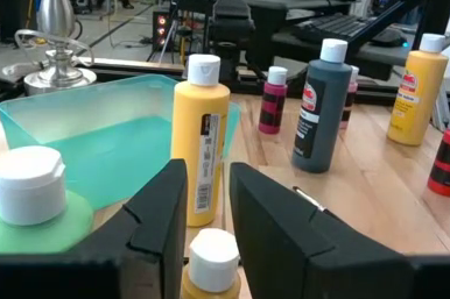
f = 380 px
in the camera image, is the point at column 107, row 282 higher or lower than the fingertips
Lower.
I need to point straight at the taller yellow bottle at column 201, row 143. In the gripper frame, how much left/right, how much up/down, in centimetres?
Right by 1.2 cm, down by 8.5 cm.
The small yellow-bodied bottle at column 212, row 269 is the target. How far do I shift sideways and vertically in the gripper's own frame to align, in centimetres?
Right by 0.9 cm, down by 8.4 cm.
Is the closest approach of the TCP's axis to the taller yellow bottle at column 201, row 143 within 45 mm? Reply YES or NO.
NO
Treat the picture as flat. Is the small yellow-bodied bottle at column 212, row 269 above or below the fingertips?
Below.
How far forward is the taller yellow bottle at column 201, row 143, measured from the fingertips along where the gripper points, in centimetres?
Approximately 20.6 cm.
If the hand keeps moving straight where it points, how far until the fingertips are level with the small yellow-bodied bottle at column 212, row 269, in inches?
Roughly 2.1 in.
